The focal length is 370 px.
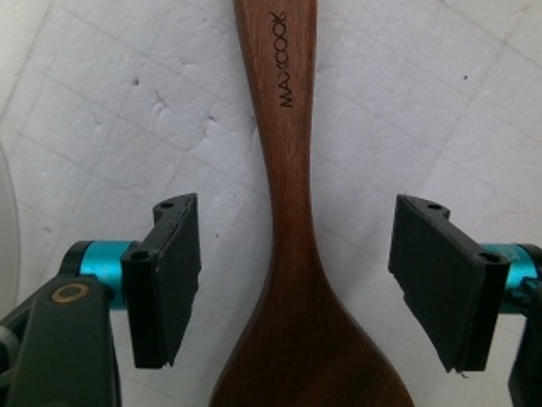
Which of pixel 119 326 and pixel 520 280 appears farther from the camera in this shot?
pixel 119 326

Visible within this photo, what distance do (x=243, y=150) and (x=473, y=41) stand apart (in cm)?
8.0

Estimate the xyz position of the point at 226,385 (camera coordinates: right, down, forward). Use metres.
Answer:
(-0.014, 0.056, 0.113)

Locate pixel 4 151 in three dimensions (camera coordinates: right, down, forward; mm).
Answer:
(-81, -16, 109)

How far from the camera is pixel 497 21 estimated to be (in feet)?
0.378

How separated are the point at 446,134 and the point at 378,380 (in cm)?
7.8

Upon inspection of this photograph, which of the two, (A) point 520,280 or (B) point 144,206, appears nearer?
(A) point 520,280

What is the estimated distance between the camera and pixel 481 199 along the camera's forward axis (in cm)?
12.4

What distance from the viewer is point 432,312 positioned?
7.8cm

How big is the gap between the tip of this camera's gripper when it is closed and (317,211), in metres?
0.012

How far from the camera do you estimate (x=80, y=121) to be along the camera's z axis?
109 mm

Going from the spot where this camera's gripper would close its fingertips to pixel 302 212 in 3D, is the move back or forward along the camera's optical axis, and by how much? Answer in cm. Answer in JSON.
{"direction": "back", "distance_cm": 2.0}

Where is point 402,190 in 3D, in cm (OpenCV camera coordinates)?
(4.3, -0.4, 12.1)

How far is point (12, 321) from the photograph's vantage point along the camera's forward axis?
0.200 feet

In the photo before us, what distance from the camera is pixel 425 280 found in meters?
0.081

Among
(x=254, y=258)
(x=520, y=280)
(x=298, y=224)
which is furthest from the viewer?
(x=254, y=258)

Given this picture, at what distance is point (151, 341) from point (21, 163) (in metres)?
0.080

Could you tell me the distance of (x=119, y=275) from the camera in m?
0.068

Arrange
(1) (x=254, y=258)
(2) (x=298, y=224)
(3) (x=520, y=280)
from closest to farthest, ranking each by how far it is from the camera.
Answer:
(3) (x=520, y=280) < (2) (x=298, y=224) < (1) (x=254, y=258)

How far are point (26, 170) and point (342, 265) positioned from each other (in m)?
0.105

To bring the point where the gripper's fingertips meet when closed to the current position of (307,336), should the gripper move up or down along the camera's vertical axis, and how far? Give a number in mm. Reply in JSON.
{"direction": "down", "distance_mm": 29}

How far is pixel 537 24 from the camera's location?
0.382 ft

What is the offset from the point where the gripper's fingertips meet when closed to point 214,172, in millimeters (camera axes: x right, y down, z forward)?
(-24, -17, 2)

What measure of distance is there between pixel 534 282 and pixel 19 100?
0.453 feet

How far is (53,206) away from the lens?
113 millimetres
